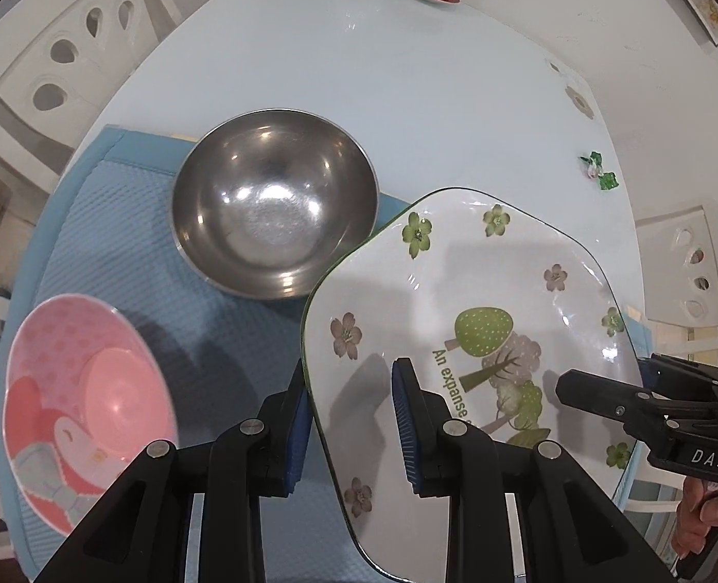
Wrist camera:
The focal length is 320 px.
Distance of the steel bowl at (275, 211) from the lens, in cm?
22.1 cm, roughly.
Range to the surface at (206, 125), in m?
0.253 m from the camera.
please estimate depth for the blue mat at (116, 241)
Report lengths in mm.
The blue mat at (116, 241) sits about 205 mm away.
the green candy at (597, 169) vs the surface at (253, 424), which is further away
Farther: the green candy at (597, 169)
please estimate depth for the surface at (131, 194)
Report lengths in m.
Around 0.216 m.
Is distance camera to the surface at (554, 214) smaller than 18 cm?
No
